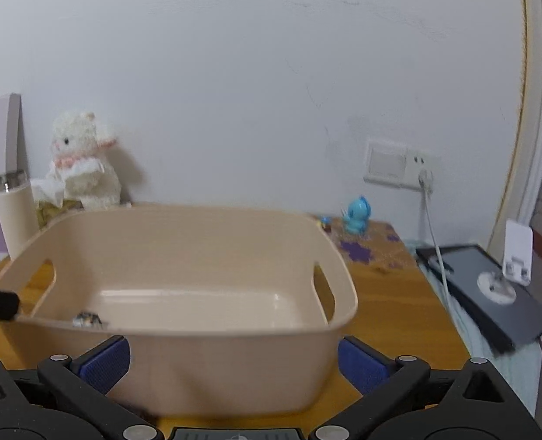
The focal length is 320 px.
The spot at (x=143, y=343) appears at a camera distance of 18 centimetres.
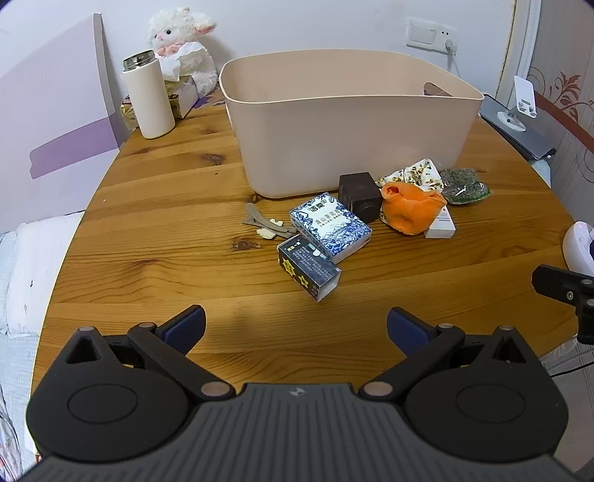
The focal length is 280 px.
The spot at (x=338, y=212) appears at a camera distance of 25 centimetres.
